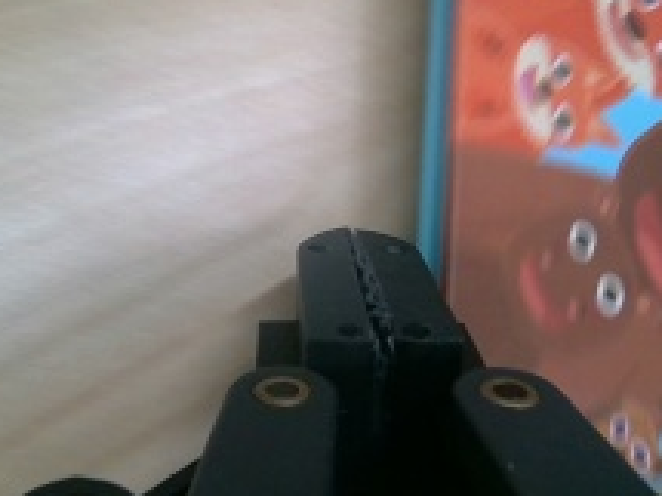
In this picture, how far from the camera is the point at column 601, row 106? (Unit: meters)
0.137 m
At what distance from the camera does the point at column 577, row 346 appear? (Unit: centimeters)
11.9 cm
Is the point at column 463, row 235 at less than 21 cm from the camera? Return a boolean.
true
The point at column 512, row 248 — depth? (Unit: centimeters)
11.5 cm
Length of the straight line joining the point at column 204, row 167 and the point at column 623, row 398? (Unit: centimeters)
8.4 cm
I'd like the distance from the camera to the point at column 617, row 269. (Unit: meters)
0.128 m
